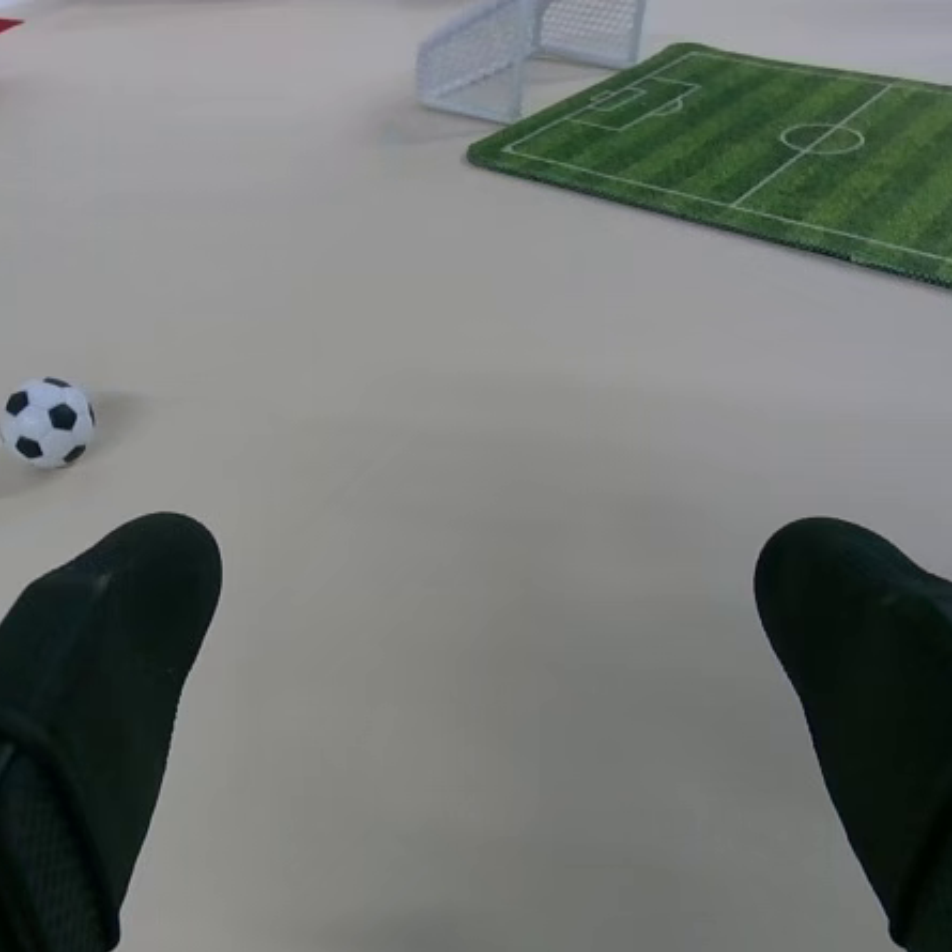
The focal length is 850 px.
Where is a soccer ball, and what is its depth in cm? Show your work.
Location: (50, 416)
Edge pixels: (6, 402), (89, 443)
Size in the image = √((89 - 6)² + (443 - 402)²) = 93 px
Actual size ≈ 2.2 cm
Depth = focal length · actual size / size in the image = 850 · 2.2 / 93 = 20.1 cm
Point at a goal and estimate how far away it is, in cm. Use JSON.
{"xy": [473, 63], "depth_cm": 43.9}
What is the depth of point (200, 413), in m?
0.228
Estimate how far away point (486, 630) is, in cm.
16.1
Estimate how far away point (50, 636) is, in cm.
6.9
